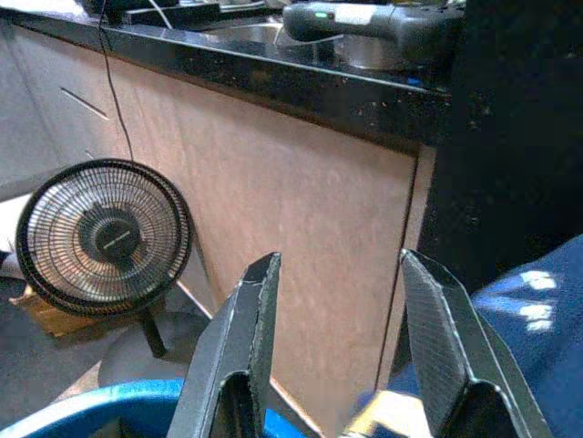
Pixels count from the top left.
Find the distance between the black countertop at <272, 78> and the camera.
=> Approximately 0.426 m.
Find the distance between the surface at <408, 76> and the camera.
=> Approximately 0.329 m.
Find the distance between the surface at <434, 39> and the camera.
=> Approximately 0.292 m.
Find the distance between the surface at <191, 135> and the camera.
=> Approximately 0.688 m.
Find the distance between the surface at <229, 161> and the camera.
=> Approximately 0.614 m.
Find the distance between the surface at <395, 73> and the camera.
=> Approximately 0.338 m.
